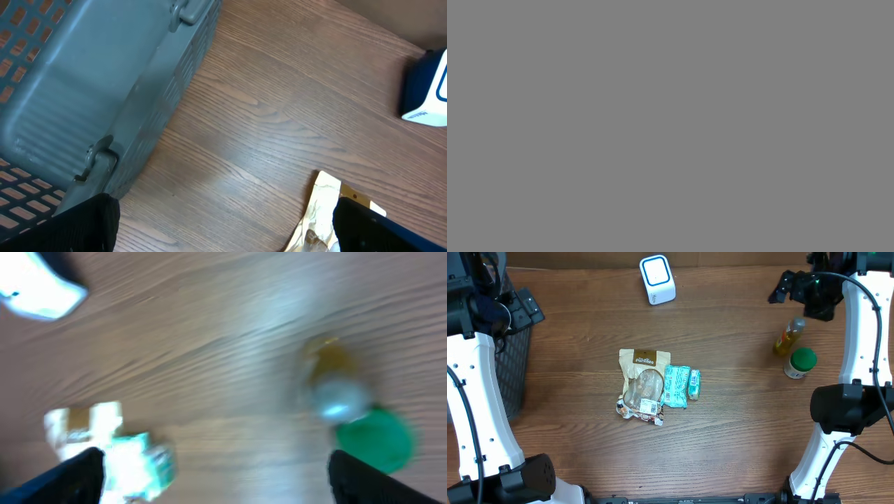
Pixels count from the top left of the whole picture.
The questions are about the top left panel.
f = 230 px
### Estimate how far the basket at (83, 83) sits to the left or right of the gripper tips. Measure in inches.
9.7 in left

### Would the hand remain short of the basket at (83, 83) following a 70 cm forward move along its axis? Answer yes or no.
no

